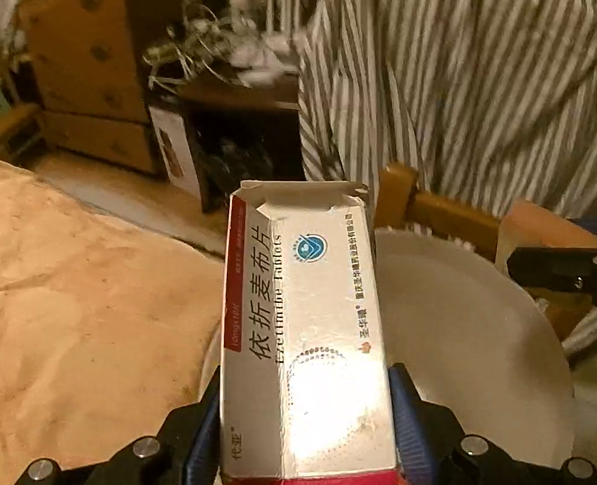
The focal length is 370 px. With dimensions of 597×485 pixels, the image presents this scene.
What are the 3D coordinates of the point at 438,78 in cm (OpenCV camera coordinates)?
(22.5, -27.8, 54.1)

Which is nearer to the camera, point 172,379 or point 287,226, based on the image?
point 287,226

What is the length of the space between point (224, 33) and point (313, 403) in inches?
41.60

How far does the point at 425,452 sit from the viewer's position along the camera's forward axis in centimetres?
7.0

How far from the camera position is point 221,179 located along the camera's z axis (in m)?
0.985

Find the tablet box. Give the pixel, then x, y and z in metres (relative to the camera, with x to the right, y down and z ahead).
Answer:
(309, 371), at (0.003, 0.040, 0.110)

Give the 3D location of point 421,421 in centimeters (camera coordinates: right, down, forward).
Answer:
(3.1, 4.4, 8.1)

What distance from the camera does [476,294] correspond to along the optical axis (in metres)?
0.285

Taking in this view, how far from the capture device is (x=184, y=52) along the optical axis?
88.5 centimetres

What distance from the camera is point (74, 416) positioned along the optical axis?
0.206m

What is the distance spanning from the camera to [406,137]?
24.42 inches

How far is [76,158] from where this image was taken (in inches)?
57.87

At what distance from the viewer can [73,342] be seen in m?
0.244

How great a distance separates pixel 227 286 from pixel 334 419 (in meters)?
0.053

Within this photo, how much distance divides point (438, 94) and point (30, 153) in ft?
6.139

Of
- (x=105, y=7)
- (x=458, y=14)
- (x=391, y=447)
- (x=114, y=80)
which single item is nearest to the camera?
(x=391, y=447)

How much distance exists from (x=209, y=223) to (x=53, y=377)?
932mm

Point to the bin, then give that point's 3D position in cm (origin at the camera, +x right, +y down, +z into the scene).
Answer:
(491,358), at (15.9, 9.2, 26.6)

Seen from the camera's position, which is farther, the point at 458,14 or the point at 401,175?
the point at 458,14
